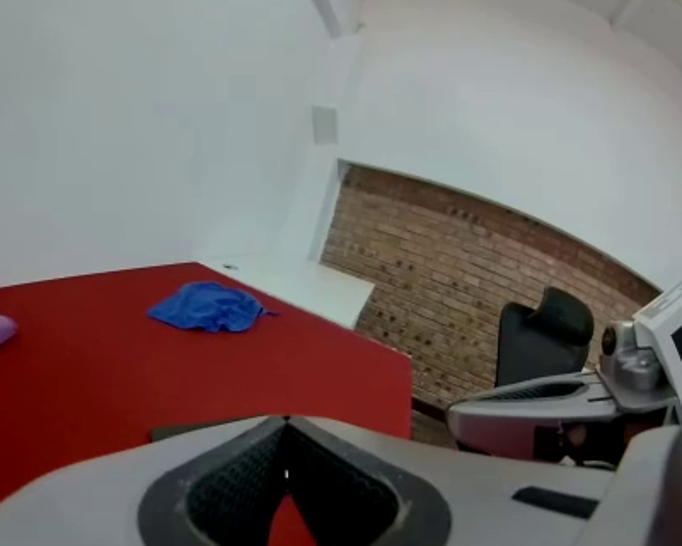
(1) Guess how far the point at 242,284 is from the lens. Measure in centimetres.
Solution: It's about 80.6 centimetres away.
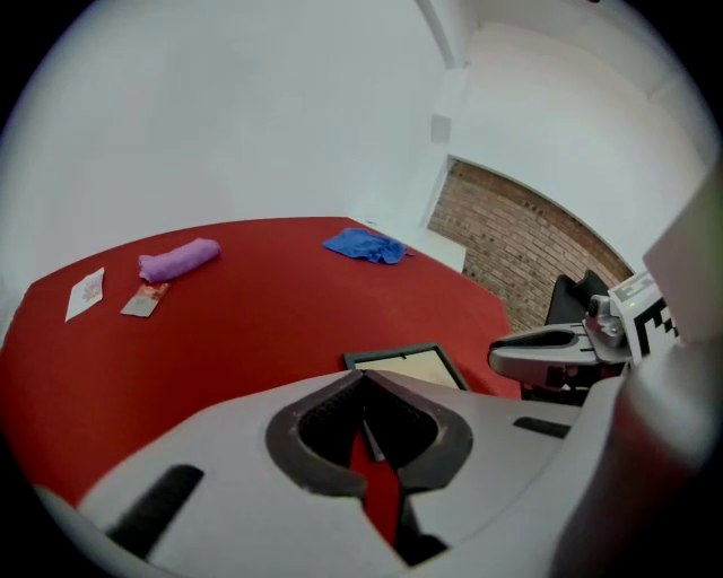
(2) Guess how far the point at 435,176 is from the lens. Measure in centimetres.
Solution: It's about 118.6 centimetres away.
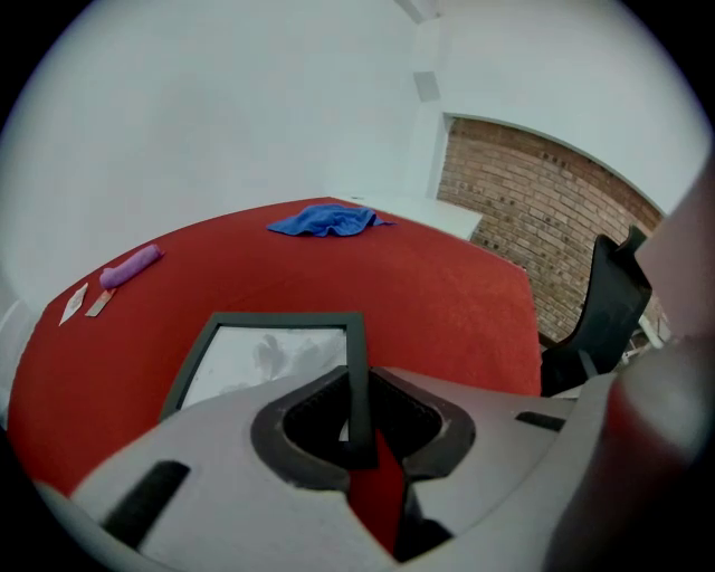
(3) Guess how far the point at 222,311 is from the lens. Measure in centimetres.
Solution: It's about 16.3 centimetres away.
